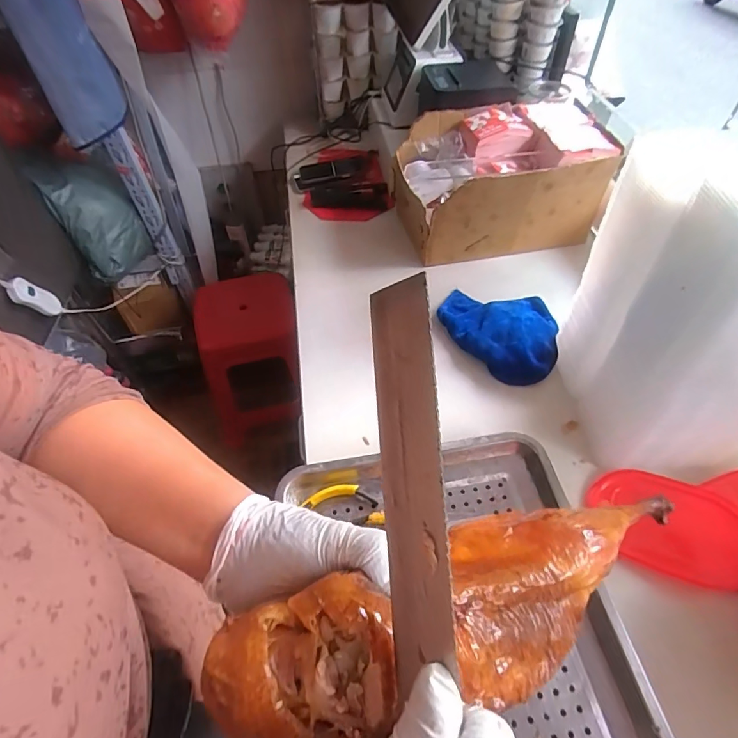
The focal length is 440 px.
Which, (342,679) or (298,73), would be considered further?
(298,73)

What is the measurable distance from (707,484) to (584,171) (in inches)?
19.70

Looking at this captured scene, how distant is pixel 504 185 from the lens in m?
0.709

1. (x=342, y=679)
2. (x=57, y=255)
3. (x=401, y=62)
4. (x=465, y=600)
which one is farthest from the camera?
(x=57, y=255)

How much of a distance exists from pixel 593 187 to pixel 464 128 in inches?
9.73

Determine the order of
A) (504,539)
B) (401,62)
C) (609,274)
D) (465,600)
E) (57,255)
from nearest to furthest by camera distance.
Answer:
(465,600), (504,539), (609,274), (401,62), (57,255)

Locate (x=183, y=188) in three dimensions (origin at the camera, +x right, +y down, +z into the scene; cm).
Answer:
(-57.7, -56.2, 136.7)

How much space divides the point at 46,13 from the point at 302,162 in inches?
22.94

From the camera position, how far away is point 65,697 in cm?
17.5

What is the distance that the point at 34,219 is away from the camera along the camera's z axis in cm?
109.4

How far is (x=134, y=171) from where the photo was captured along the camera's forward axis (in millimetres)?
1095

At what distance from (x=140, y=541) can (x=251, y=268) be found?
129.5 cm

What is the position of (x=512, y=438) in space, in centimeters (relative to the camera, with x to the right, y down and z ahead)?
(18.4, 8.9, 56.4)

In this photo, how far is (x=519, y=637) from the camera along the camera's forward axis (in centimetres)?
22.8

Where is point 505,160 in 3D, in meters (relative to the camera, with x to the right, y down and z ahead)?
(0.239, -0.366, 0.771)

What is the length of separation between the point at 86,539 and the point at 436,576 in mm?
166

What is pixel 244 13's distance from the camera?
0.907 m

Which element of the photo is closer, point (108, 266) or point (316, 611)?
point (316, 611)

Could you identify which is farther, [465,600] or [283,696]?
[465,600]

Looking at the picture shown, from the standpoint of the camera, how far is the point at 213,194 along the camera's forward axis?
58.05 inches

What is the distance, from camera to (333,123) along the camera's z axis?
1143 millimetres

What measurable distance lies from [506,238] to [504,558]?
2.218 ft

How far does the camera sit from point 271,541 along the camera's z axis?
0.820 ft
